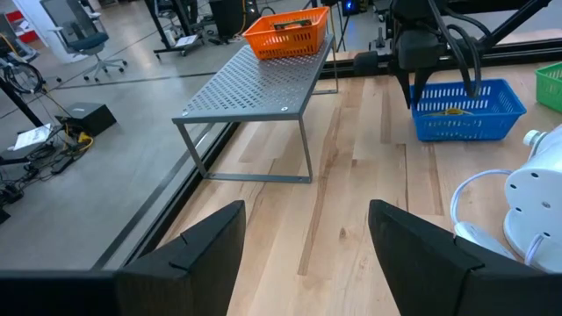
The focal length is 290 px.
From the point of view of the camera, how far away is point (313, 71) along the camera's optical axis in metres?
0.478

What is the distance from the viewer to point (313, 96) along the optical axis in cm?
69.4

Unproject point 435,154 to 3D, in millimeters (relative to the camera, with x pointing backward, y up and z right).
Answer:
(-457, 9, 245)

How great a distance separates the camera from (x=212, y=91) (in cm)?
50.5

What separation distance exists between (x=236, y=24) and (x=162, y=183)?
275.0cm

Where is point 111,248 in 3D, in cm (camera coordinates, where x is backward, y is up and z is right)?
(-163.0, -51.1, -99.8)

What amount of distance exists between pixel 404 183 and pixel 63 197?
2.512 meters

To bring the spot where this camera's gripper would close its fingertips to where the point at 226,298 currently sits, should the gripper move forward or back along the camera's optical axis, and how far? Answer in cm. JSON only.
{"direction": "back", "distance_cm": 2.7}

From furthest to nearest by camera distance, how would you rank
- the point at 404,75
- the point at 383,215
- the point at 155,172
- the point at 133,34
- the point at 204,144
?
the point at 133,34, the point at 155,172, the point at 204,144, the point at 404,75, the point at 383,215

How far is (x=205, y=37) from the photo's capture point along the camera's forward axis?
4.323 metres

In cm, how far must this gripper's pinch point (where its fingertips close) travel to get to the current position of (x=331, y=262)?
27.3

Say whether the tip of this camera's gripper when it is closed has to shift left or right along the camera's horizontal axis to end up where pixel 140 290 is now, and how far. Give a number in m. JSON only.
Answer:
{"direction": "left", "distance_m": 0.031}

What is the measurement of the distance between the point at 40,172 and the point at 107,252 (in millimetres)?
1489

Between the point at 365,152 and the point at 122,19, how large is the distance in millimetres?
6789

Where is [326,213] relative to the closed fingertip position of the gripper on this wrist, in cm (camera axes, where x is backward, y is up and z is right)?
(-30.5, -5.8, 5.2)

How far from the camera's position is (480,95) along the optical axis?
0.502 metres

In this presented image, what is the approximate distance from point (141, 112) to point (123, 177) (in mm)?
1093

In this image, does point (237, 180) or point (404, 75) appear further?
point (237, 180)

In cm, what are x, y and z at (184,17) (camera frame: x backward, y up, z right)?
(-400.3, 203.5, -140.0)

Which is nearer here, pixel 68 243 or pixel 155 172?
pixel 68 243

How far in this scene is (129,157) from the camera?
2354 millimetres

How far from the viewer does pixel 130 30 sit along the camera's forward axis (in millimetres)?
5321

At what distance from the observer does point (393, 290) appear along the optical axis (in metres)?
0.089

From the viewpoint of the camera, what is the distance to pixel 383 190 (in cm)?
42.6

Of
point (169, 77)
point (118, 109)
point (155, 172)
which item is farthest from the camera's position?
point (169, 77)

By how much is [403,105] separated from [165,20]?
5029 mm
